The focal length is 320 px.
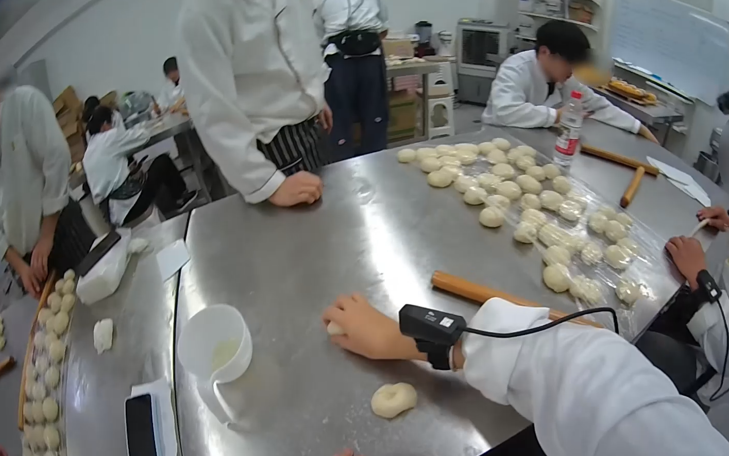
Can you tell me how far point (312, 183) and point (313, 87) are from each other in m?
0.281

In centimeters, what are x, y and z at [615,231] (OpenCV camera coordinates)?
(52.3, 0.1, 51.0)

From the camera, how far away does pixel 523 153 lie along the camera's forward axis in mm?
784

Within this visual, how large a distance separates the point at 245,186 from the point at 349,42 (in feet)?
3.960

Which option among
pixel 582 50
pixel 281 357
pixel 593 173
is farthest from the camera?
pixel 593 173

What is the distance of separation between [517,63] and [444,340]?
3.746 ft

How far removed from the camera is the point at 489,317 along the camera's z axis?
303 mm

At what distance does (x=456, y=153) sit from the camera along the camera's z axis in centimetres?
83.1

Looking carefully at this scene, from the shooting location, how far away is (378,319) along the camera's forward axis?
1.337 feet

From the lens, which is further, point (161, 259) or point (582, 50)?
point (582, 50)

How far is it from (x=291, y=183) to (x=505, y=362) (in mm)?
592

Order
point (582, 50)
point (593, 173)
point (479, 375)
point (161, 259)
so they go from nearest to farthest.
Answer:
point (479, 375) < point (161, 259) < point (582, 50) < point (593, 173)

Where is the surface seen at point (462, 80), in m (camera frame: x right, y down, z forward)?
(1.058, -1.690, 3.162)

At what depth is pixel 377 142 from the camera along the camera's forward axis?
197.2 cm

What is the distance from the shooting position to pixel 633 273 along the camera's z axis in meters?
0.432

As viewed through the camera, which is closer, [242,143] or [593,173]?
[242,143]

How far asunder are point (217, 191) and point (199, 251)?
1.530 metres

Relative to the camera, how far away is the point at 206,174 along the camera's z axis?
6.946 feet

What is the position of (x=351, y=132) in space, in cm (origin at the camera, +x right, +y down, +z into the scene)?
(-9.3, -59.7, 190.8)

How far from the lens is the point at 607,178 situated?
2.952 ft

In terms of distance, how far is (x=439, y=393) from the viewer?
0.363 meters

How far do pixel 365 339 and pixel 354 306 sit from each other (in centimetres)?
6.3
